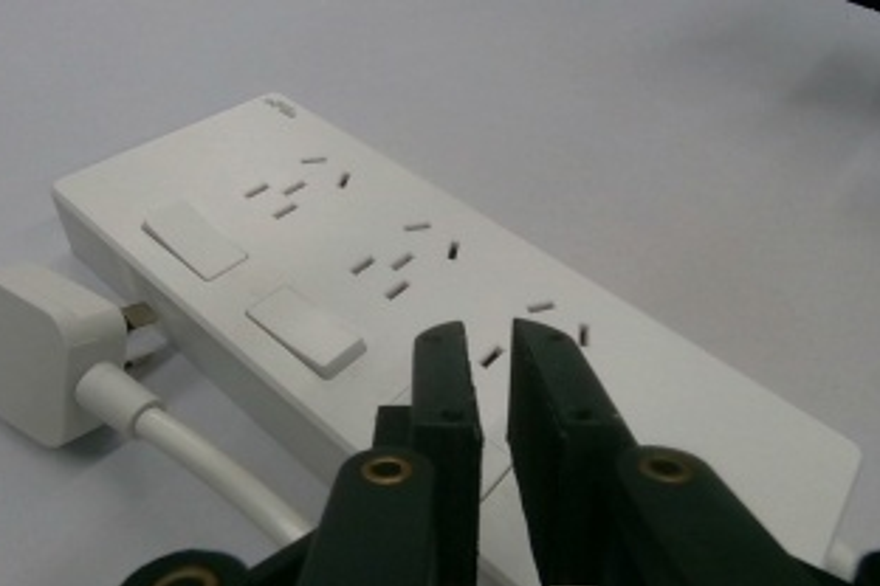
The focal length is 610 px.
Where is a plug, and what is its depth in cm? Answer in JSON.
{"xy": [43, 331], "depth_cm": 12.8}
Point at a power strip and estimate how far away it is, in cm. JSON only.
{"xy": [297, 252], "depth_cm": 16.5}
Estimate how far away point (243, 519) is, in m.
0.140
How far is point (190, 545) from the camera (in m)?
0.135
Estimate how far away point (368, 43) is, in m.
0.298
